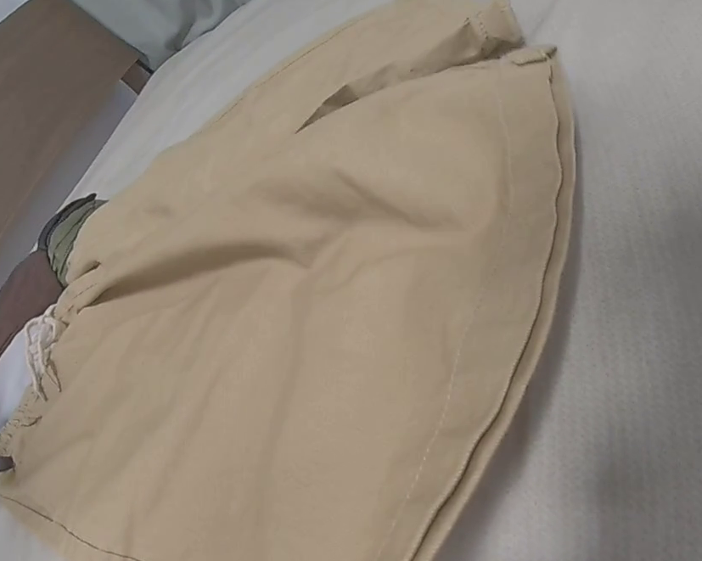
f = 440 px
[request] Compute the depth of the spot at pixel (492, 263) in camera coordinates. Report lengths in metres.
[reply] 0.133 m
[request] Need depth of the spot at pixel (60, 540) from the camera. Report lengths in metres.
[reply] 0.193 m
[request] Tell me the distance from the camera to the spot at pixel (205, 506). Report lengths in metres.
[reply] 0.148 m
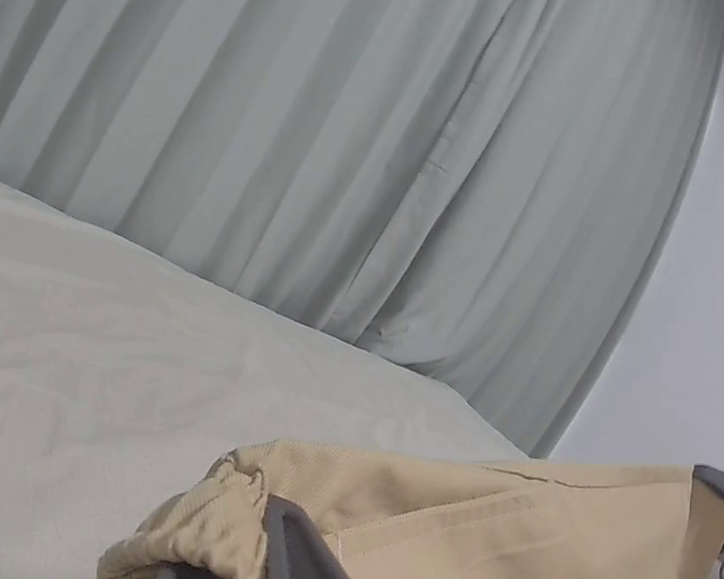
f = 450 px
[request] Compute the depth of the spot at pixel (562, 340) in camera coordinates. Report lengths in metres.
[reply] 1.868 m
[request] Need depth of the spot at pixel (603, 435) from the camera. Report lengths in metres.
[reply] 1.938 m
[request] Tell me the distance from the camera to the spot at pixel (287, 396). Report lengths in metres.
[reply] 0.635 m
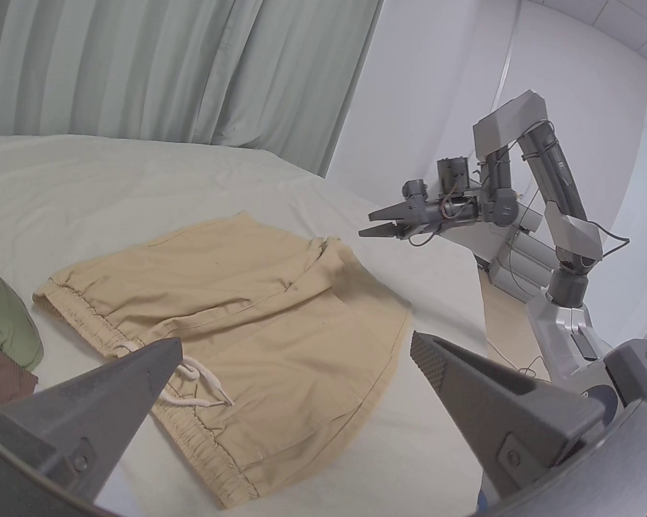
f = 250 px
[request] Compute the depth of the spot at pixel (246, 412) in camera coordinates. Report lengths in metres.
[reply] 0.216 m
[request] Need depth of the spot at pixel (400, 6) from the camera. Report lengths in metres.
[reply] 1.498 m
[request] Tell me the distance from the camera to the spot at pixel (213, 257). Report lengths in metres.
[reply] 0.385 m
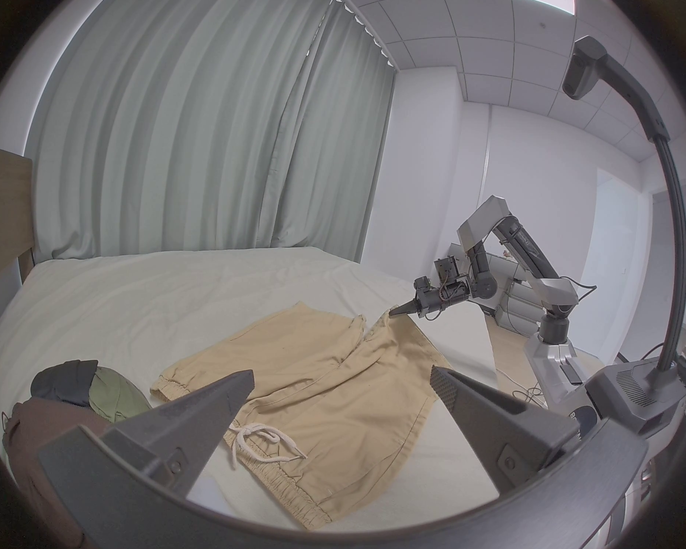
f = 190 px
[request] Compute the depth of the spot at pixel (464, 175) in camera coordinates. Report lengths in metres.
[reply] 2.114 m
[request] Need depth of the spot at pixel (269, 420) from the camera. Report lengths in metres.
[reply] 0.216 m
[request] Tell me the distance from the camera to the spot at pixel (310, 113). Report lengths in metres.
[reply] 1.182 m
